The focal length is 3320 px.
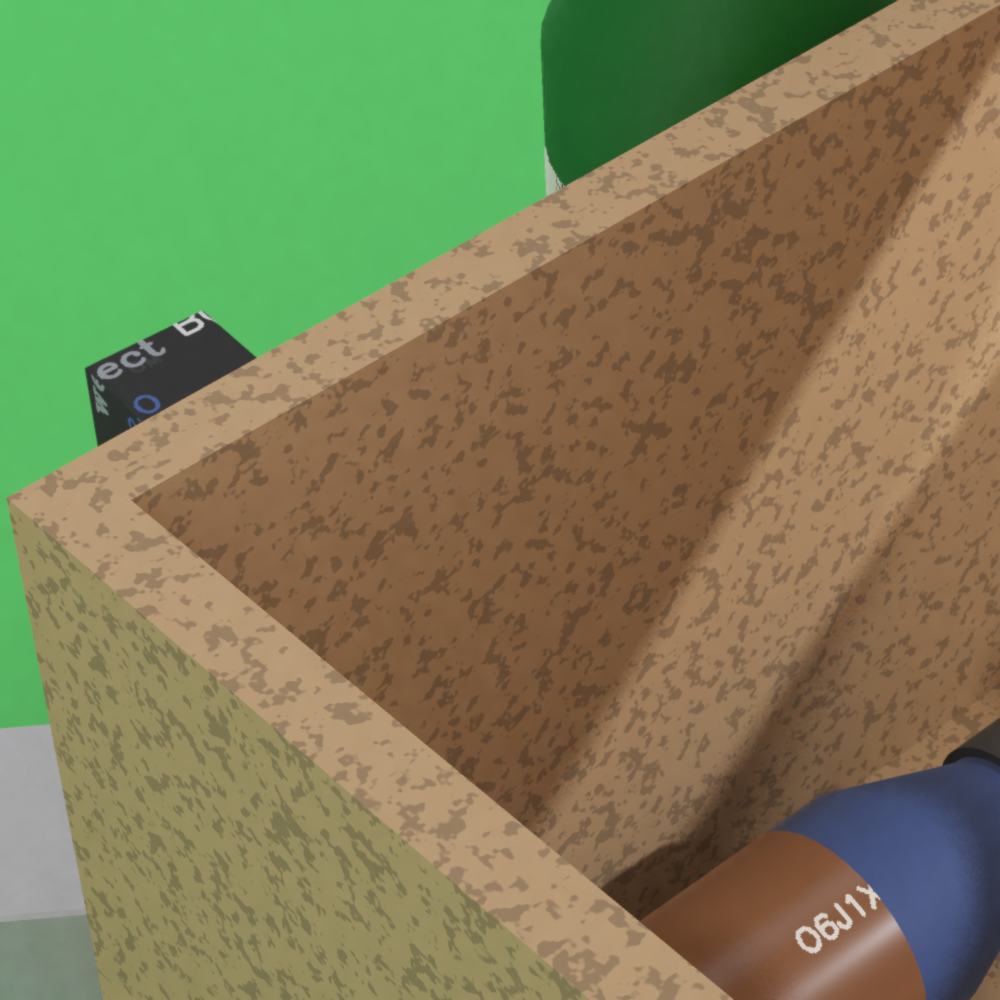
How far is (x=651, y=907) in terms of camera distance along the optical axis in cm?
61.1

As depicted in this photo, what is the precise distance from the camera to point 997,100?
1.820 feet

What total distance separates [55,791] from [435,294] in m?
0.14

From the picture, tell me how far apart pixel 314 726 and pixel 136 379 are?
216mm

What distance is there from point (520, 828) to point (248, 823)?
5.2cm

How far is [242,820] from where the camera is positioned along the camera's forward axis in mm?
450

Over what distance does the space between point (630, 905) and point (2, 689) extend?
0.483ft

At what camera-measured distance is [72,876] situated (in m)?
0.57

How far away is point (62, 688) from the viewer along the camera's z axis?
0.48 m

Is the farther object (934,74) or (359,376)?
(934,74)

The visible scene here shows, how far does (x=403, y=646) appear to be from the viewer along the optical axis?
1.705ft

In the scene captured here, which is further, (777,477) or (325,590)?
(777,477)

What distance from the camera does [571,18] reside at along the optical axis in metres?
0.56

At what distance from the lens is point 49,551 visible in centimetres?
45.8

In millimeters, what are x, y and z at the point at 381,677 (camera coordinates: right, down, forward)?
(-19, 28, 520)

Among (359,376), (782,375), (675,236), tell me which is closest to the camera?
(359,376)

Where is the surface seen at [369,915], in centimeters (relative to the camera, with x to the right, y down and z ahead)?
(-1.7, 5.4, 43.1)

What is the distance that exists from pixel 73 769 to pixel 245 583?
0.128 feet

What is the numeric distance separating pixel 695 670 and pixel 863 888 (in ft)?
0.16

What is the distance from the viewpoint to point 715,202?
0.52 meters

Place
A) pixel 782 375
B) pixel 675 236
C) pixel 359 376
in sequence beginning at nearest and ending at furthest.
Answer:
1. pixel 359 376
2. pixel 675 236
3. pixel 782 375

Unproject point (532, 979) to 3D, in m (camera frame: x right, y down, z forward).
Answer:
(0.004, 0.058, 0.401)

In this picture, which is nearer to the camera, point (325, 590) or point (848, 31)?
point (325, 590)
